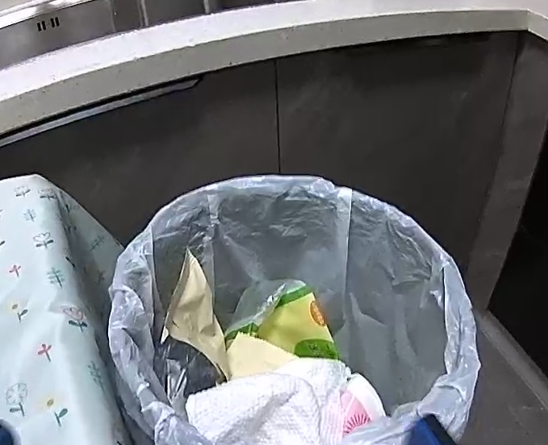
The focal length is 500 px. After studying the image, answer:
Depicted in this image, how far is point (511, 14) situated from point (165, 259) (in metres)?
0.734

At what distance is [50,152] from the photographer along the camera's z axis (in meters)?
0.551

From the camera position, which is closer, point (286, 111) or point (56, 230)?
point (56, 230)

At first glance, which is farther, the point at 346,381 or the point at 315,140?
the point at 315,140

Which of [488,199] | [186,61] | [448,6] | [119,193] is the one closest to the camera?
[186,61]

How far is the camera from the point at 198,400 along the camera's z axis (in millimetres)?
328

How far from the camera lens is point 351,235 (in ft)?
1.370

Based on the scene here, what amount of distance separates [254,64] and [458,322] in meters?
0.427

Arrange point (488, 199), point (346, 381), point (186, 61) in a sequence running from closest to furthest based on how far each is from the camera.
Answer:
point (346, 381) < point (186, 61) < point (488, 199)

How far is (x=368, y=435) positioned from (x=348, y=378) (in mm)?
134

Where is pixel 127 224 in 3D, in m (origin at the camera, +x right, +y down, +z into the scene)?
(-0.200, 0.001, 0.666)

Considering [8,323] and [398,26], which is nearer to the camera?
[8,323]

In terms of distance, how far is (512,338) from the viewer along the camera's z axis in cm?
109.4

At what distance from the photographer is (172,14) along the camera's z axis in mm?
941

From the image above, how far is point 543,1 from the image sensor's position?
2.741 ft

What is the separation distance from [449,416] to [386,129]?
1.960 ft

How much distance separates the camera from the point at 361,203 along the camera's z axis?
15.73 inches

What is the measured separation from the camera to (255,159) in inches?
27.74

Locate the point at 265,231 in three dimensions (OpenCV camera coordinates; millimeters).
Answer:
(-8, 8, 430)

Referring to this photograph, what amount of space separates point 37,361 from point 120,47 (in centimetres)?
41.4

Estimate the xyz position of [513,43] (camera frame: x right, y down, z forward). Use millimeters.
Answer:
(444, -338, 805)

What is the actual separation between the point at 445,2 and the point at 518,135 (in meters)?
0.321

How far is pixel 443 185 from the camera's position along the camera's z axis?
3.069ft
